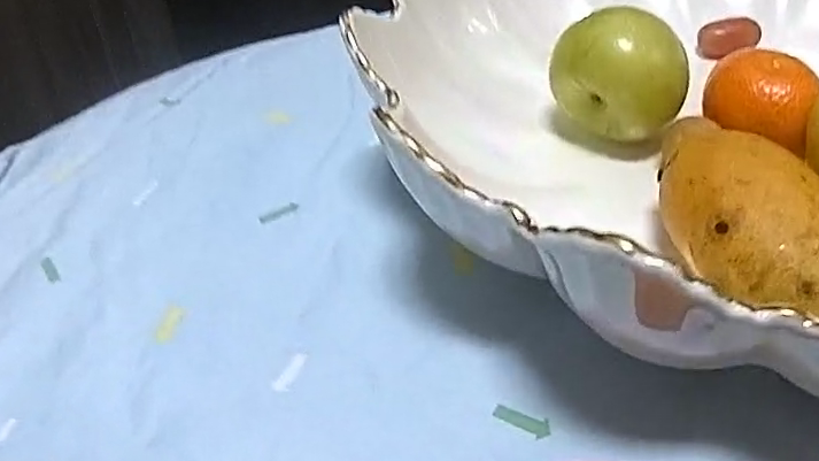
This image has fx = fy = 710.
Is the green apple too wide to go between the gripper's fingers at their full opening of 2 centimeters? (Y/N) -> Y
To be horizontally centred in the wrist-camera photo, does the green apple need to move right or left? -> left
